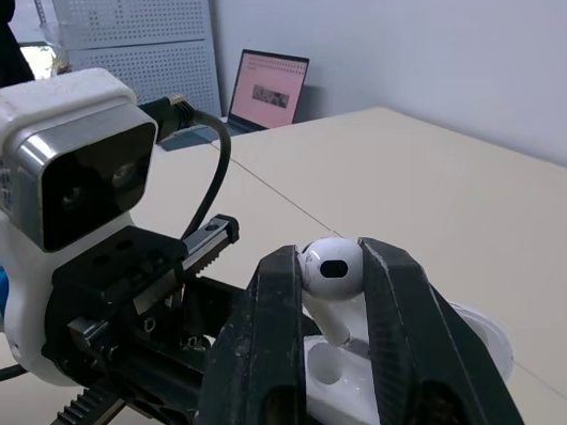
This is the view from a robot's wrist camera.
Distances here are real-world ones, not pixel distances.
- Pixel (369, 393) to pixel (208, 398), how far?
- 5.1 centimetres
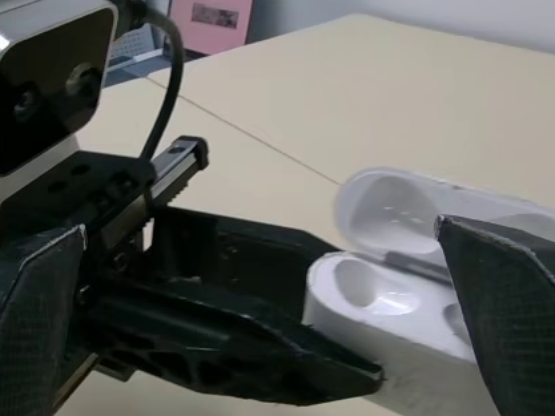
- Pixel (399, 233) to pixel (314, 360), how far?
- 3.4 centimetres
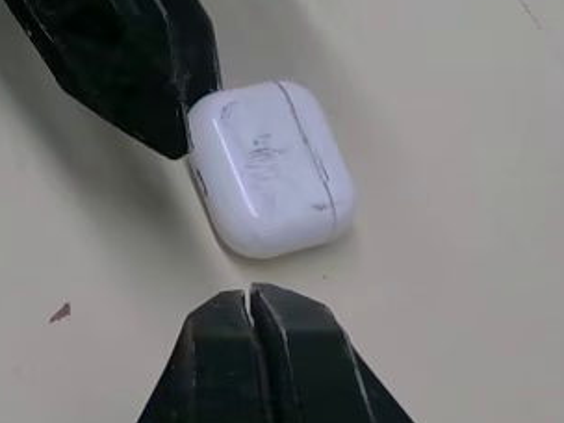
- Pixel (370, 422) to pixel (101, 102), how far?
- 11.5 centimetres
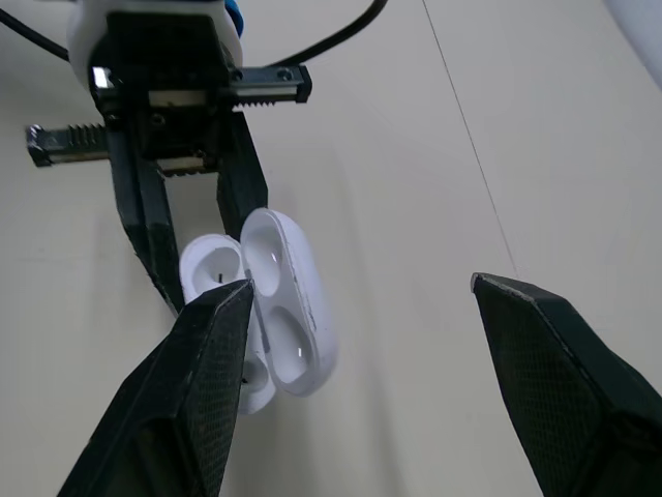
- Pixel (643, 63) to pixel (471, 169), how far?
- 43.5 centimetres
